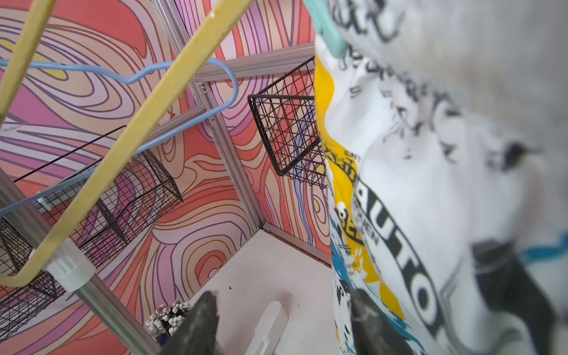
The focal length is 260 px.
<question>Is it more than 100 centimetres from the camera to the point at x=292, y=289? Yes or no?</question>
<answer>No.</answer>
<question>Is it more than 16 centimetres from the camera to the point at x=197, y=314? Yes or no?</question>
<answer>No.</answer>
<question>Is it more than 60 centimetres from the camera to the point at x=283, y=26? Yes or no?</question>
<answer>No.</answer>
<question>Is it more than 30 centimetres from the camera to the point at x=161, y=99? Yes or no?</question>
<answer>No.</answer>
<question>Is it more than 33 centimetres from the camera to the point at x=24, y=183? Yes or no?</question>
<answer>Yes.</answer>
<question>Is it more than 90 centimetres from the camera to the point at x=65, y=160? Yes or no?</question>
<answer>No.</answer>
